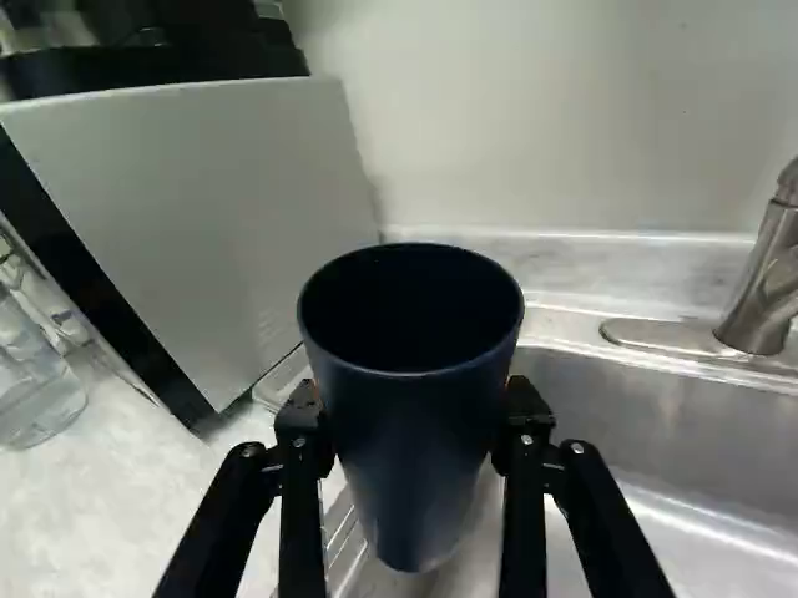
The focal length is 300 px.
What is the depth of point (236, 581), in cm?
9.5
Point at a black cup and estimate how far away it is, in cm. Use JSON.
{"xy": [412, 324], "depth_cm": 16.7}
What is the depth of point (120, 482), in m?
0.31
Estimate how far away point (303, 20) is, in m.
0.44
